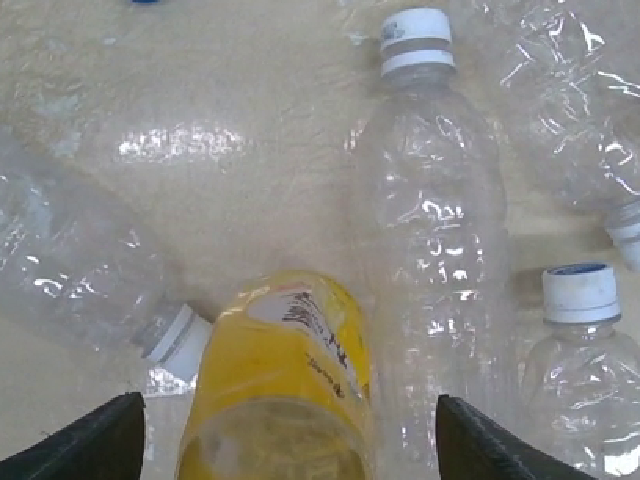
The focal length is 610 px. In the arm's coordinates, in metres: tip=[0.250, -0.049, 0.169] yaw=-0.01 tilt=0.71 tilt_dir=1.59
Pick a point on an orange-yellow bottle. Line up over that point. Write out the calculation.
Orange-yellow bottle: at (275, 474)
Spot straight below the gripper: (288, 403)
Error right in the image ≈ 0.000 m
Error up in the image ≈ -0.003 m
Image right, in the arm's axes = (cos(yaw), sin(yaw)) = (cos(-0.01), sin(-0.01)) = (1.000, -0.010)
Image up, in the arm's axes = (-sin(yaw), cos(yaw)) = (0.010, 1.000)
Move = error right * image right + error up * image up = 0.000 * (1.000, -0.010) + (-0.003) * (0.010, 1.000) = (0.000, -0.003) m
New position = tip + move = (0.250, -0.049) + (0.000, -0.003) = (0.250, -0.052) m
Distance to move = sqrt(0.000^2 + (-0.003)^2) = 0.003 m
Lined up already (within 0.02 m)? 0.003 < 0.02, so yes
